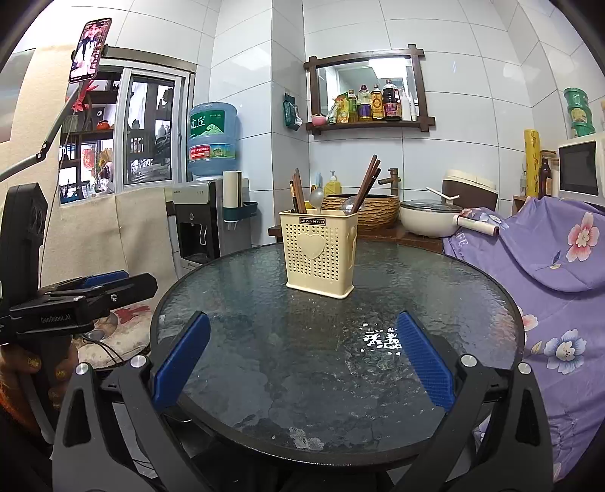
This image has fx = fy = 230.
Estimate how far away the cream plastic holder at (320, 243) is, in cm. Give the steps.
True size ≈ 16.2 cm
Edge pixels: (318, 210), (318, 294)
Apparent size = 294 - 210 = 84 px
Depth = focal length × true size / apparent size = 230 × 16.2 / 84 = 44.4 cm
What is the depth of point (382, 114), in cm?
107.6
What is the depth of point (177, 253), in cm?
119.1
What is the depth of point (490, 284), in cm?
41.5
